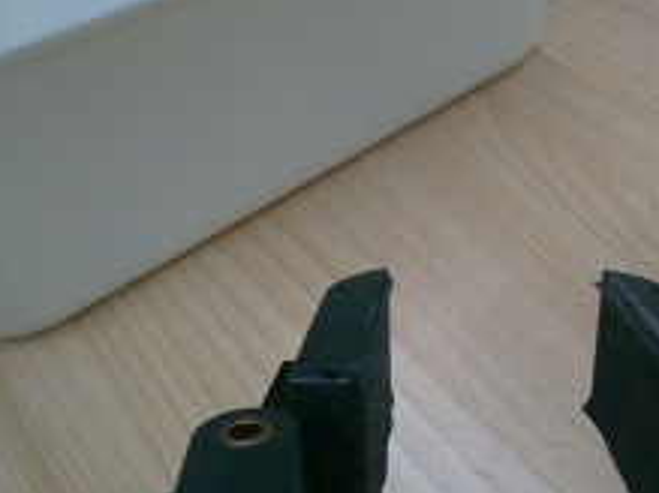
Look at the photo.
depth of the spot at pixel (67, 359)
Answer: 22.4 centimetres
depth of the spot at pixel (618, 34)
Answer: 28.9 centimetres
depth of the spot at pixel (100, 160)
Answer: 20.5 centimetres
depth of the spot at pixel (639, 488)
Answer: 7.9 centimetres
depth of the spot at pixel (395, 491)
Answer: 17.1 centimetres
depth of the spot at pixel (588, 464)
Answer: 16.4 centimetres
